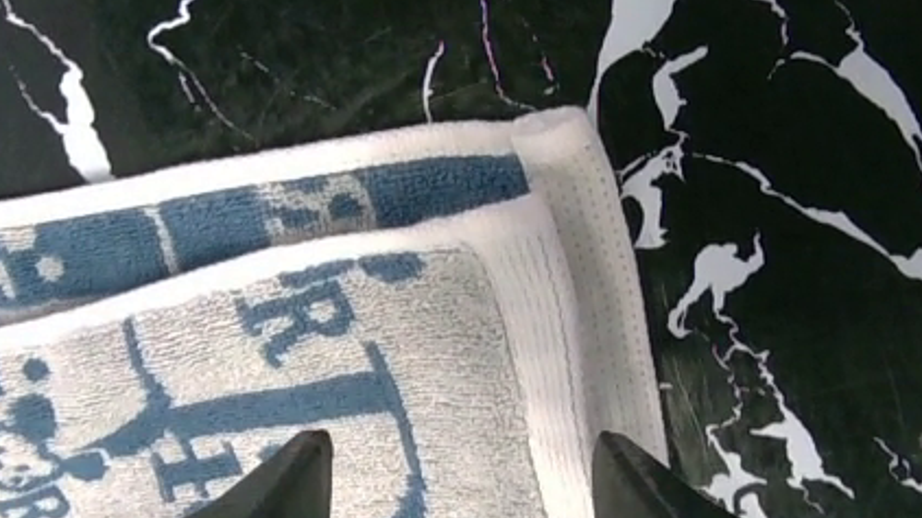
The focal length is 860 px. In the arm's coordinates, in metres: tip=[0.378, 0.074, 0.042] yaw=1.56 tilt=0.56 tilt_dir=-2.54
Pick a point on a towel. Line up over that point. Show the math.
Towel: pixel (95, 387)
Going straight down, the gripper lands at: (502, 391)
Gap right in the picture ≈ -0.103 m
Gap up in the picture ≈ -0.016 m
Picture right, in the arm's axes = (cos(yaw), sin(yaw)) = (cos(1.56), sin(1.56)) = (0.011, 1.000)
Picture up, in the arm's axes = (-sin(yaw), cos(yaw)) = (-1.000, 0.011)
Move = gap right × picture right + gap up × picture up = -0.103 × (0.011, 1.000) + (-0.016) × (-1.000, 0.011) = (0.015, -0.103) m
New position = tip + move = (0.378, 0.074) + (0.015, -0.103) = (0.393, -0.029) m
Length of the move = √(0.015² + (-0.103)²) = 0.104 m
Lined up already (within 0.02 m)? 0.104 ≥ 0.02, so no
